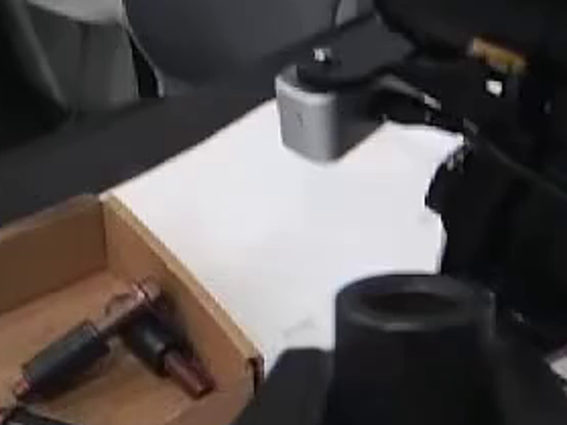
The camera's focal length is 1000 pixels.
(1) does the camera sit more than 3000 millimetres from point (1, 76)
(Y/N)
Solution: N.
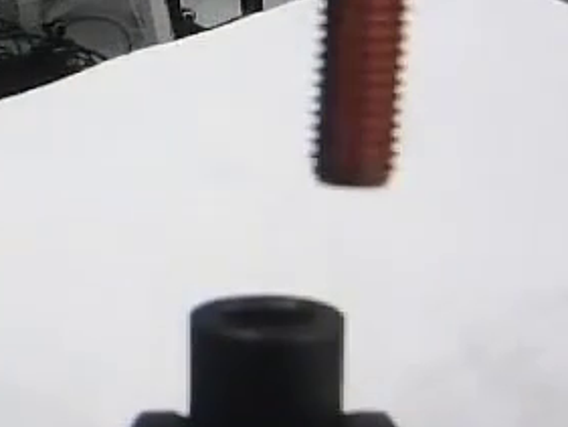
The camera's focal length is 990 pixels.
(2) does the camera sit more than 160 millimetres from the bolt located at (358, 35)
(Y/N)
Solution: N.
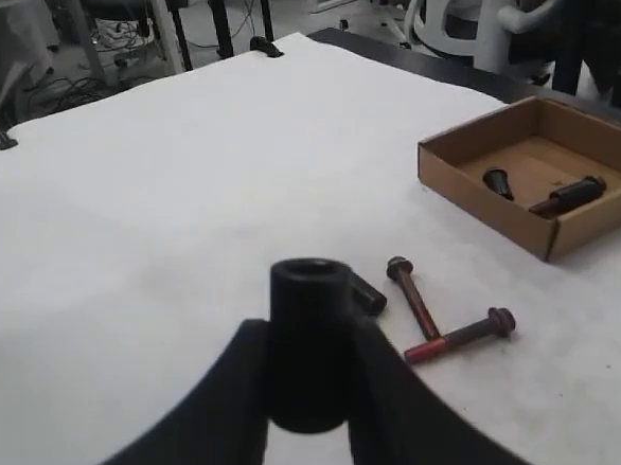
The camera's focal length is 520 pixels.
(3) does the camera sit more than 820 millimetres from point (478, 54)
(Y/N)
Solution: Y.
